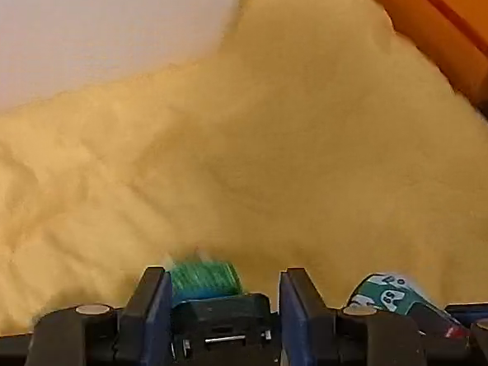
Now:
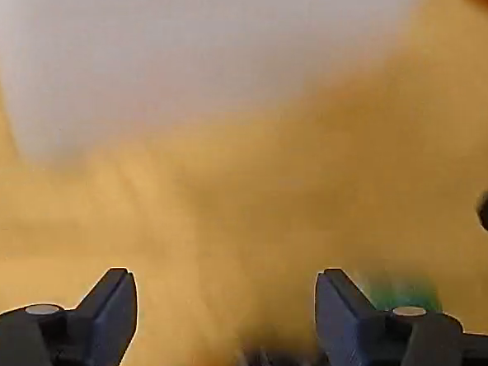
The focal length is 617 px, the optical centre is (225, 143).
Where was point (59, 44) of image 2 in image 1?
out of view
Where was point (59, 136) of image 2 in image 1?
out of view
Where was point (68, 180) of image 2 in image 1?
out of view
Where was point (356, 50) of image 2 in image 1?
[190, 22]
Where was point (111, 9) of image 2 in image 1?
out of view
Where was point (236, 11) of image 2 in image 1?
out of view
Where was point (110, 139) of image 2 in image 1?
out of view
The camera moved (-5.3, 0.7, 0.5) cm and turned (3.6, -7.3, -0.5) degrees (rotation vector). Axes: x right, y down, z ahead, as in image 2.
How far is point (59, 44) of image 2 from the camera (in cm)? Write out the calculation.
Same point in image 1: out of view, so can't triangulate
Depth ≈ 26.5 cm
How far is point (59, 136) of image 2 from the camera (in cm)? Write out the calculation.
Same point in image 1: out of view, so can't triangulate
Depth ≈ 31.7 cm
